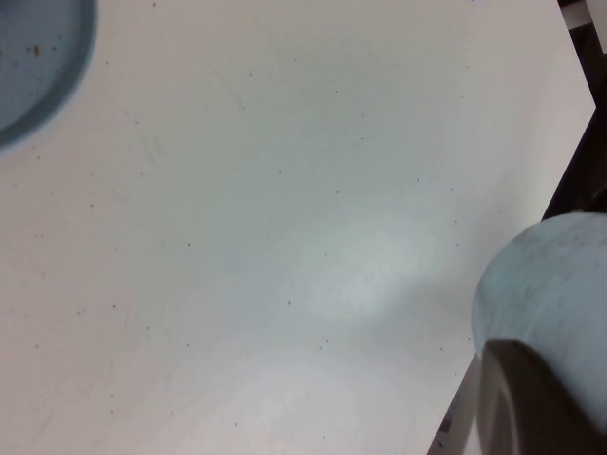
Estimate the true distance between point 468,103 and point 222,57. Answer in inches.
My estimate is 11.9 inches.

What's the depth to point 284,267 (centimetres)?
Point 284,267 sits about 41.4 centimetres away.

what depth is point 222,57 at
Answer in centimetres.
Close to 40.7 centimetres.

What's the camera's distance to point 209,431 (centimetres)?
About 35.6 centimetres.

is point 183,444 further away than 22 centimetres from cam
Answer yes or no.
Yes

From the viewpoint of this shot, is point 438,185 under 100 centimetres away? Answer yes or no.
Yes

